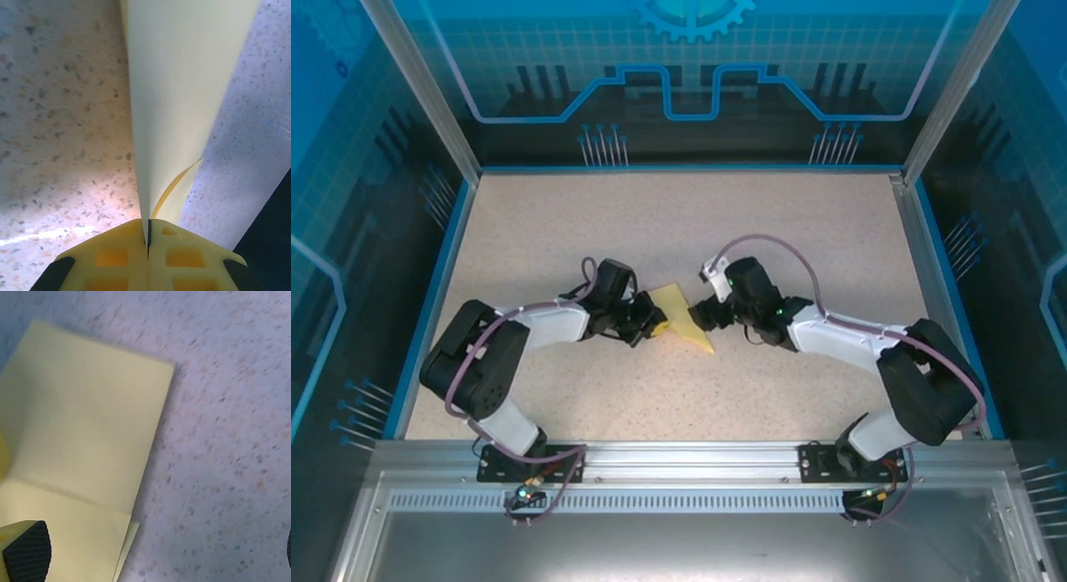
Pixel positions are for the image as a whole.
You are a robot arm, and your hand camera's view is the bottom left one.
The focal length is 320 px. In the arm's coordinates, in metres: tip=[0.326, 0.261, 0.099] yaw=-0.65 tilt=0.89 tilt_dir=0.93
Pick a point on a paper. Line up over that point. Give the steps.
Paper: pixel (83, 417)
Where the gripper would land: (169, 550)
Error right in the picture ≈ -0.056 m
Error up in the picture ≈ 0.080 m
Picture right, in the arm's axes = (cos(yaw), sin(yaw)) = (cos(-0.65), sin(-0.65)) = (0.796, -0.605)
Picture up, in the arm's axes = (-sin(yaw), cos(yaw)) = (0.605, 0.796)
Move = error right × picture right + error up × picture up = -0.056 × (0.796, -0.605) + 0.080 × (0.605, 0.796) = (0.004, 0.098) m
New position = tip + move = (0.326, 0.261) + (0.004, 0.098) = (0.330, 0.359) m
Distance to move = √(0.004² + 0.098²) = 0.098 m
Lined up before moving (within 0.02 m)? 0.098 ≥ 0.02, so no
